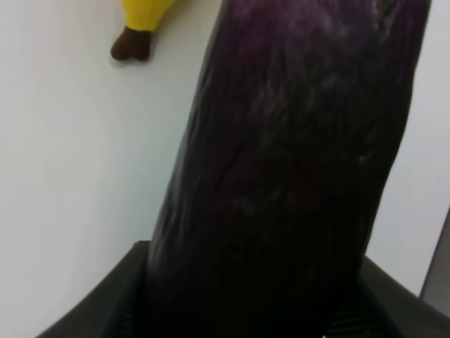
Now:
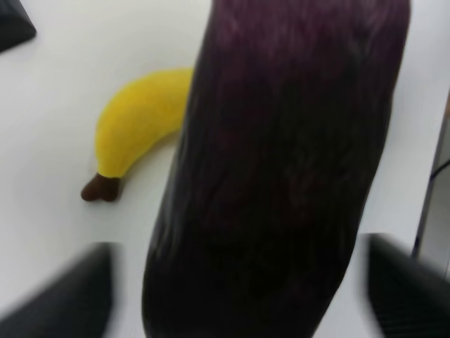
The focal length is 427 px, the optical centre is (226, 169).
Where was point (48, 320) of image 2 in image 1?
on the gripper
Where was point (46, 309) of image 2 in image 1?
on the gripper
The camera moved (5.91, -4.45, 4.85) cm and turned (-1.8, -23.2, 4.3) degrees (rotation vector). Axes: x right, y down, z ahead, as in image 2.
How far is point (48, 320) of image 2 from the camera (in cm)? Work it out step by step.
In image 1: it moves with the camera, so can't triangulate
Estimated depth ≈ 9.2 cm
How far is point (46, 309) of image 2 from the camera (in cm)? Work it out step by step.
In image 1: it moves with the camera, so can't triangulate
Estimated depth ≈ 9.3 cm
